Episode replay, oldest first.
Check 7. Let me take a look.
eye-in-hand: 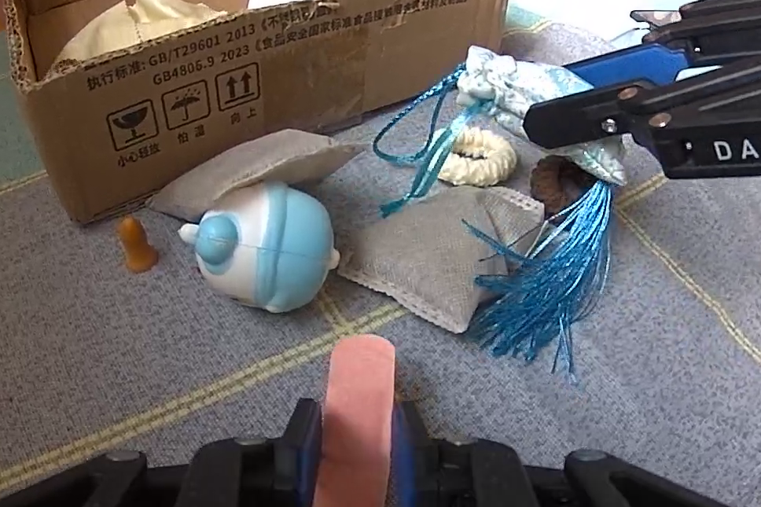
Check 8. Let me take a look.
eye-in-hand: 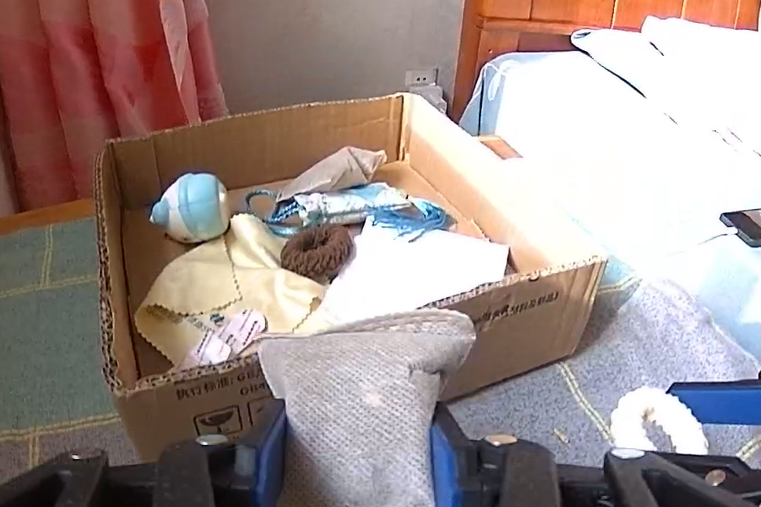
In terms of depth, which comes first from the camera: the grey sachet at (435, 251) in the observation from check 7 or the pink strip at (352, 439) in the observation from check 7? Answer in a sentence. In the depth comparison of the grey sachet at (435, 251) in the observation from check 7 and the pink strip at (352, 439) in the observation from check 7, the closer one is the pink strip.
